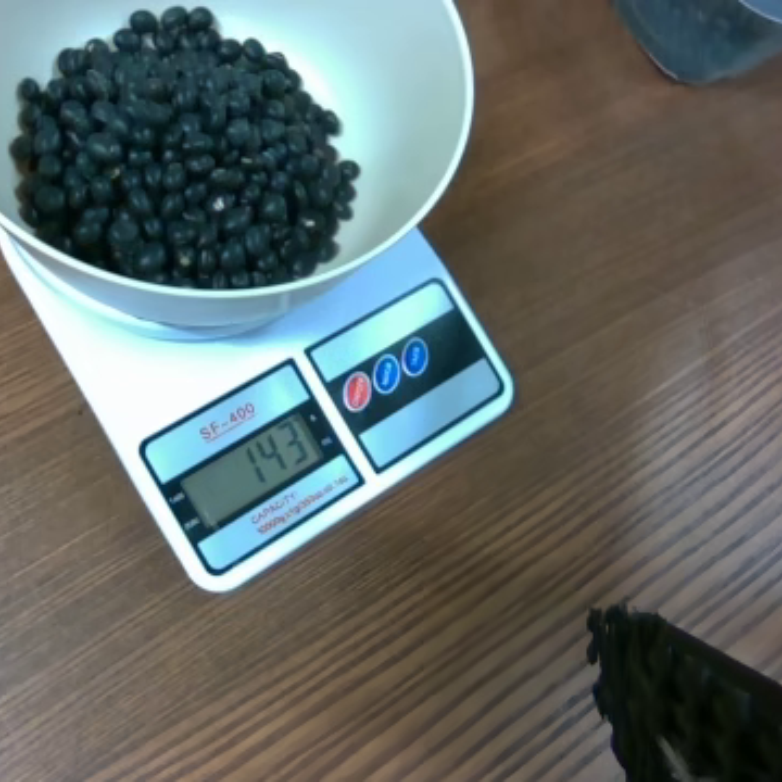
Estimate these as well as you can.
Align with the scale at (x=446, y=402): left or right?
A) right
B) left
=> A) right
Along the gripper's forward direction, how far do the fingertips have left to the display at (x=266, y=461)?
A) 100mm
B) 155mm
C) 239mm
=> B) 155mm
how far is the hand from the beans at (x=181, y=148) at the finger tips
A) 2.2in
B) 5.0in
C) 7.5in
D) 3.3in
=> C) 7.5in
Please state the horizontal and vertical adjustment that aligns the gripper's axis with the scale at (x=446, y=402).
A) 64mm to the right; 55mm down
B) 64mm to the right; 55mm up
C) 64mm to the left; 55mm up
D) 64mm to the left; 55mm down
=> A) 64mm to the right; 55mm down
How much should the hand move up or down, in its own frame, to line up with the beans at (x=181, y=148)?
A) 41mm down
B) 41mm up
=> B) 41mm up
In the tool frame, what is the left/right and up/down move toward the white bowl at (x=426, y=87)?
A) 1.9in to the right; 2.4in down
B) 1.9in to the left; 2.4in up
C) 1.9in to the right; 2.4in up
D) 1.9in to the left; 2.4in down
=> C) 1.9in to the right; 2.4in up
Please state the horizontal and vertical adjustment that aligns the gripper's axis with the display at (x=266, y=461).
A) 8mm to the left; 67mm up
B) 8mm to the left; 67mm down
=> B) 8mm to the left; 67mm down
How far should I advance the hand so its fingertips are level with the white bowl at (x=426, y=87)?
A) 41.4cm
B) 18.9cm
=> B) 18.9cm
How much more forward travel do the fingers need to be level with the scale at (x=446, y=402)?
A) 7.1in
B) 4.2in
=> A) 7.1in
